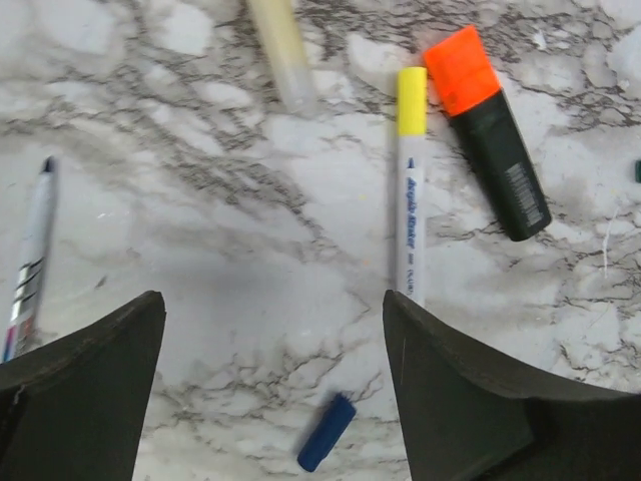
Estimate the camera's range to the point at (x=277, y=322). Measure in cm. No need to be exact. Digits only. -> 21
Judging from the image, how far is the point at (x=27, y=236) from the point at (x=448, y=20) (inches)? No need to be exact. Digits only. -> 8
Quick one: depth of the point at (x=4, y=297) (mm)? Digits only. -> 180
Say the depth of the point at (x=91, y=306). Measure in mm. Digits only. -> 189
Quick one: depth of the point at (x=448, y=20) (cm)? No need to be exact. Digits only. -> 21
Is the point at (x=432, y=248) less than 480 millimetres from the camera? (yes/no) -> Yes.
